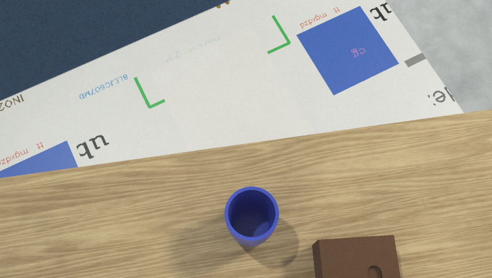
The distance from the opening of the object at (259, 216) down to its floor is 6.0 cm.
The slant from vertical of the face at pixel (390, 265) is 90°.
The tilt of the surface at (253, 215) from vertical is 90°.
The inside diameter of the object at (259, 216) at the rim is 3.6 cm.
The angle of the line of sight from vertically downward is 18°.
